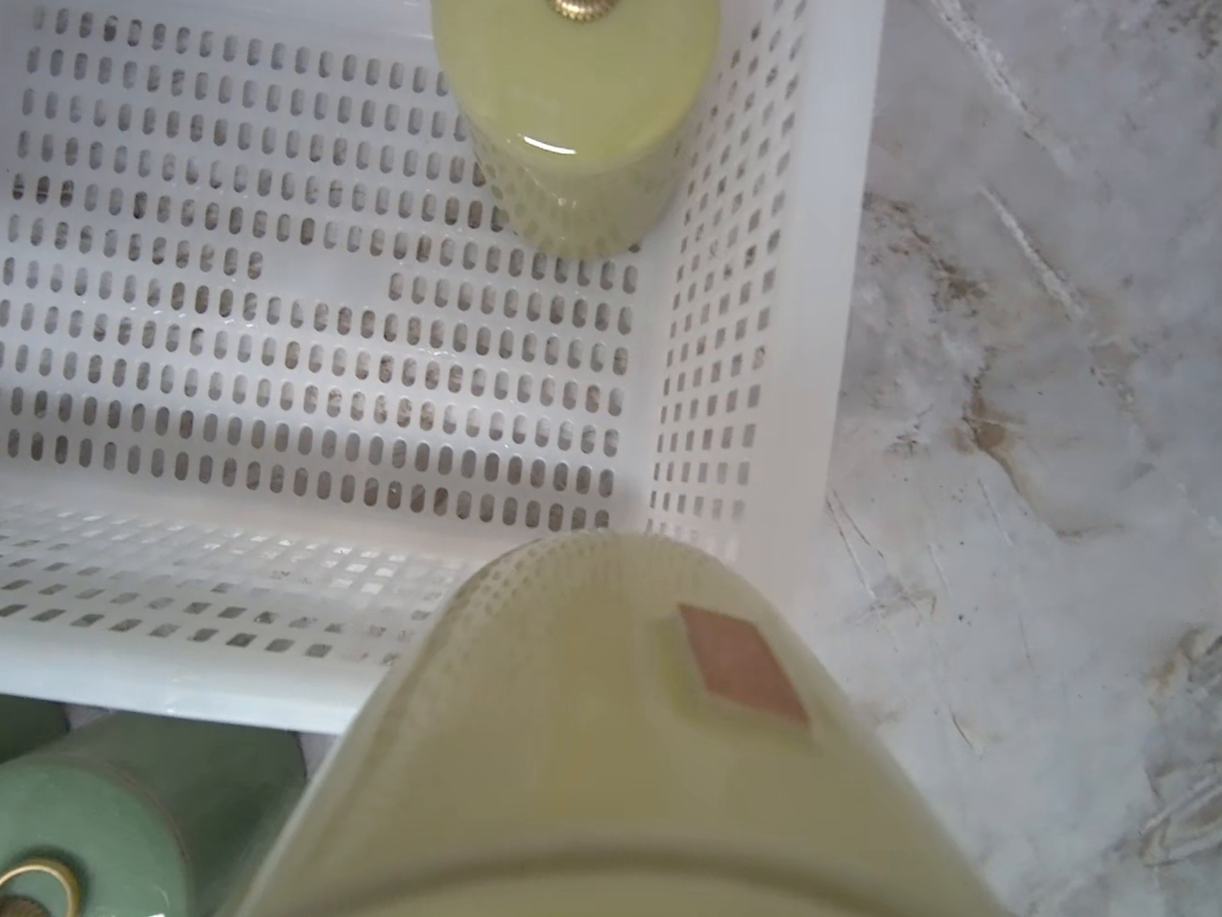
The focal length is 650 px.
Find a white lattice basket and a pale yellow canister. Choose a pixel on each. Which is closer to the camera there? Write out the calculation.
White lattice basket: at (156, 375), depth ≈ 26.2 cm
Pale yellow canister: at (577, 59), depth ≈ 17.2 cm
Compare the depths: 17.2 < 26.2
Closer to the camera: pale yellow canister
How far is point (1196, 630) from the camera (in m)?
0.282
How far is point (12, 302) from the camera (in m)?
0.261
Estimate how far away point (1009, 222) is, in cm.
27.7
